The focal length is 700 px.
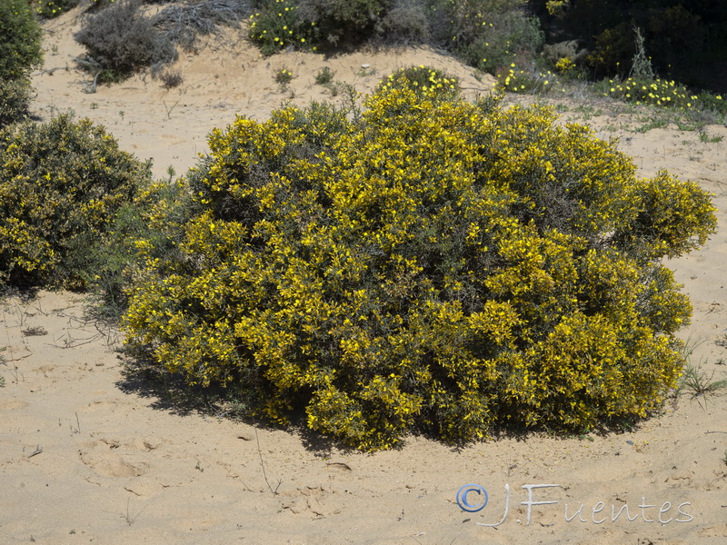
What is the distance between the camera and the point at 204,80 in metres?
12.3

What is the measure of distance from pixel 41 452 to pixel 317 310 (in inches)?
68.2

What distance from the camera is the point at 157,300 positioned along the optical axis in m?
4.45

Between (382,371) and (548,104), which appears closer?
(382,371)

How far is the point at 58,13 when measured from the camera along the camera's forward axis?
578 inches

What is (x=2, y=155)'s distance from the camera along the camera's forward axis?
20.1 ft

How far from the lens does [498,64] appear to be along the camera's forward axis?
12.4m

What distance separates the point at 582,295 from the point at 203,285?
7.63 feet

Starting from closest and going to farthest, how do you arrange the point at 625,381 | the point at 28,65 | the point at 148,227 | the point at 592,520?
the point at 592,520 < the point at 625,381 < the point at 148,227 < the point at 28,65

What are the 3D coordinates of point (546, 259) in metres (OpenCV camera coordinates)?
(1.08, -0.08, 4.16)

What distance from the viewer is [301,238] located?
4391mm

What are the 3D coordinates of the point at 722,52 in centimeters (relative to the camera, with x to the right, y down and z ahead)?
(689, -424, 1352)

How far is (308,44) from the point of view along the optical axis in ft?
41.4

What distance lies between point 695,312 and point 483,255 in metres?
2.44

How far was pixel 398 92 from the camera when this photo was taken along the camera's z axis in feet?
16.6

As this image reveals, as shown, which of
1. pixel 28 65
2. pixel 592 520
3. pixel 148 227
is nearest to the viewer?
pixel 592 520

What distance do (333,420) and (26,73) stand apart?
30.7ft

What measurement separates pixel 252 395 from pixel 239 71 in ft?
29.9

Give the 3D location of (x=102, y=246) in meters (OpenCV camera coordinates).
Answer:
(-2.29, -0.23, 6.16)

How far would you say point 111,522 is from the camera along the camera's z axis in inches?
133

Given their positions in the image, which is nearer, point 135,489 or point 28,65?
point 135,489

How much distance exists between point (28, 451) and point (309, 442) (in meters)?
1.58

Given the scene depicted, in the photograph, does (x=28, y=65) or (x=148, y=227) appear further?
(x=28, y=65)
